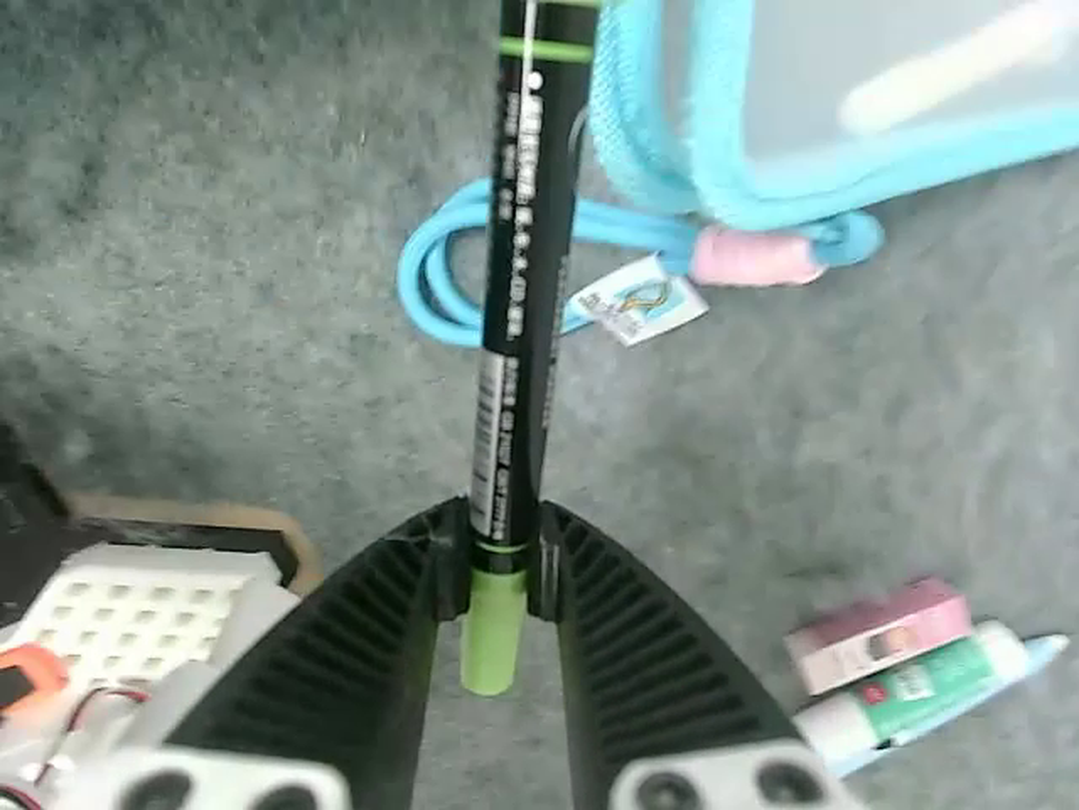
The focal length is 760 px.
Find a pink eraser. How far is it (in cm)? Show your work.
Position in the image: (877, 621)
Edge pixels: (795, 666), (964, 597)
Size in pixels = √((964 - 795)² + (666 - 597)²) = 183 px
Actual size ≈ 6.3 cm
Distance from the camera = focal length · actual size / size in pixels = 760 · 6.3 / 183 = 26.2 cm
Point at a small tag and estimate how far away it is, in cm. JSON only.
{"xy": [638, 306], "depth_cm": 23.0}
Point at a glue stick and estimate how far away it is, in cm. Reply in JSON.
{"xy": [911, 694], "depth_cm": 26.8}
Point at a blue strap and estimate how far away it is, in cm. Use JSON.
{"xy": [444, 270], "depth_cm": 21.8}
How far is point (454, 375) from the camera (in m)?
0.23
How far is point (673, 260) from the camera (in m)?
0.23
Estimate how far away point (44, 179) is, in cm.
19.8
